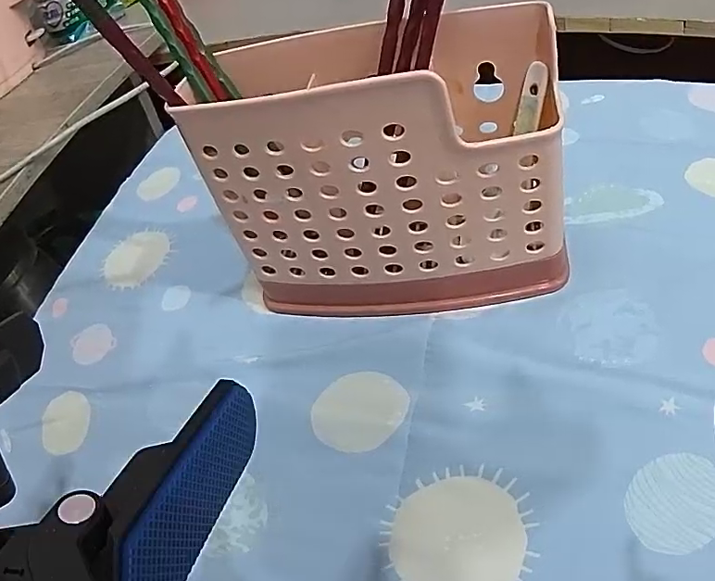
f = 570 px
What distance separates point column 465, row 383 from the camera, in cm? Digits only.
28.5

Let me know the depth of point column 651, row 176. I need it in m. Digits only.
0.341

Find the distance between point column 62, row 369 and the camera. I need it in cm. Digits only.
37.2

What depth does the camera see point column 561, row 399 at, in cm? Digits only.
26.3

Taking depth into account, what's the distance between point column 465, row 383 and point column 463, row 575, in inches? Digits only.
3.9

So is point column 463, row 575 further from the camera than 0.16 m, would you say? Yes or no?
Yes.

